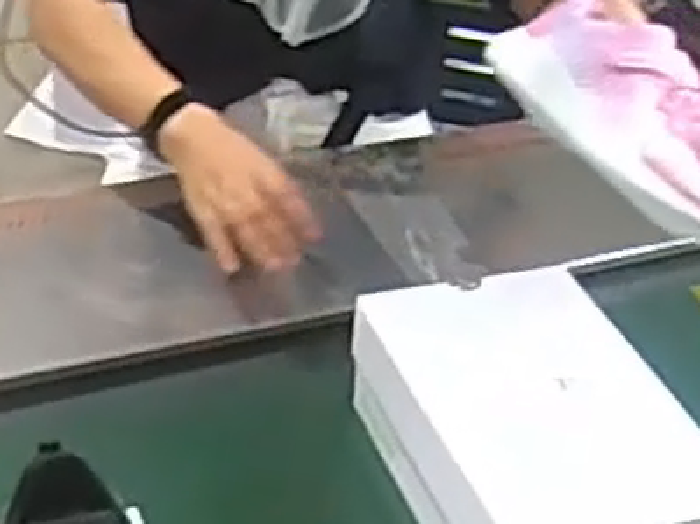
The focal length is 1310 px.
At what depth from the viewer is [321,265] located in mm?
1381

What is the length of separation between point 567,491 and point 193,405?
33.9cm

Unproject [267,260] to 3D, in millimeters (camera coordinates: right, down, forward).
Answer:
(-70, -1, 1117)

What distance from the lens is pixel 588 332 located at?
1031mm

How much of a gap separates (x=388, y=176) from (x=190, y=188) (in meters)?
0.260

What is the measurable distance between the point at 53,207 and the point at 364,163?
1.071 ft

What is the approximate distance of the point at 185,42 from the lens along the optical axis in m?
1.325

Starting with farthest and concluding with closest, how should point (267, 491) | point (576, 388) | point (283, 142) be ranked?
point (283, 142) > point (267, 491) > point (576, 388)

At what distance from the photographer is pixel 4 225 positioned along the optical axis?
125.0 cm

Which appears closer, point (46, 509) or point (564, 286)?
point (46, 509)

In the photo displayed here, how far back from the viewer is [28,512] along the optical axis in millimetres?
738

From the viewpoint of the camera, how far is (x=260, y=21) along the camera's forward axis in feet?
4.382

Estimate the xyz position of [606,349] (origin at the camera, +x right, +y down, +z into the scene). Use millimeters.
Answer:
(199, 68, 1017)

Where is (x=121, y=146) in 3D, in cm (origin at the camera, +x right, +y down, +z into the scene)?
(-27.1, -13.7, 156.0)

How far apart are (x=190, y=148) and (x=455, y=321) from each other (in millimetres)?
325

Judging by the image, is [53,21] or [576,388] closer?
[576,388]

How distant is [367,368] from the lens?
104.7 centimetres

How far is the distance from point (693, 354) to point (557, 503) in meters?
0.406

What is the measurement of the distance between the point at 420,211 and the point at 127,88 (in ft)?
1.051

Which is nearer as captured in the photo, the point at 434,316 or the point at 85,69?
the point at 434,316

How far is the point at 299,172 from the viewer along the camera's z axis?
141.2cm

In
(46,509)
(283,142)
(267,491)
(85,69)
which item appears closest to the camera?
(46,509)

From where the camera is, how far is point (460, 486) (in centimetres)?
87.6
